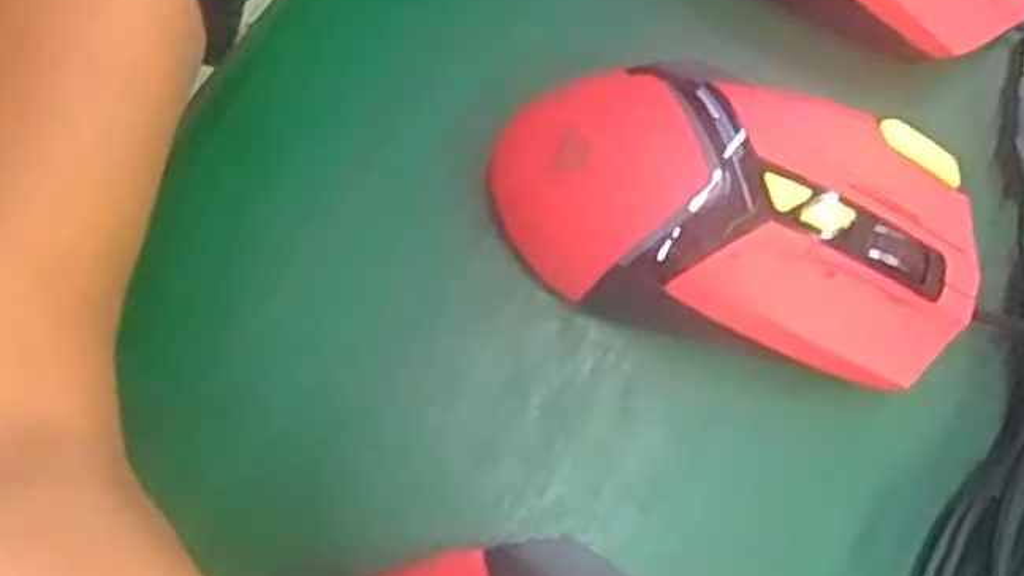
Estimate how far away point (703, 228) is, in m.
0.244
